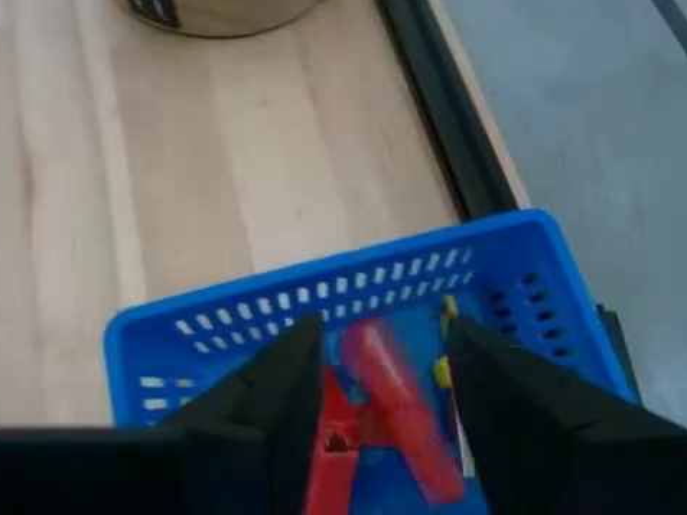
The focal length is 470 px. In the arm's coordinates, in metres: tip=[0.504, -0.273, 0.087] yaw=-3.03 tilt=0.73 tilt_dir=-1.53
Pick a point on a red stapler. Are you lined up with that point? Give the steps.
Red stapler: at (391, 407)
Where the gripper would land, going straight down: (361, 376)
Gap right in the image ≈ 0.011 m
Gap up in the image ≈ -0.011 m
Image right, in the arm's axes = (cos(yaw), sin(yaw)) = (cos(-3.03), sin(-3.03)) = (-0.994, -0.111)
Image up, in the arm's axes = (-sin(yaw), cos(yaw)) = (0.111, -0.994)
Move = gap right * image right + gap up * image up = 0.011 * (-0.994, -0.111) + (-0.011) * (0.111, -0.994) = (-0.012, 0.010) m
New position = tip + move = (0.504, -0.273) + (-0.012, 0.010) = (0.492, -0.263) m
Length of the move = sqrt((-0.012)^2 + 0.010^2) = 0.016 m
Lined up (within 0.02 m)? 0.016 < 0.02, so yes
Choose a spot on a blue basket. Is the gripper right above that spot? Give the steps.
Blue basket: at (321, 300)
Where the gripper would land, going straight down: (361, 376)
Gap right in the image ≈ -0.016 m
Gap up in the image ≈ 0.025 m
Image right, in the arm's axes = (cos(yaw), sin(yaw)) = (cos(-3.03), sin(-3.03)) = (-0.994, -0.111)
Image up, in the arm's axes = (-sin(yaw), cos(yaw)) = (0.111, -0.994)
Move = gap right * image right + gap up * image up = -0.016 * (-0.994, -0.111) + 0.025 * (0.111, -0.994) = (0.019, -0.023) m
New position = tip + move = (0.504, -0.273) + (0.019, -0.023) = (0.523, -0.296) m
Length of the move = sqrt(0.019^2 + (-0.023)^2) = 0.030 m
Lined up (within 0.02 m)? 0.030 >= 0.02, so no
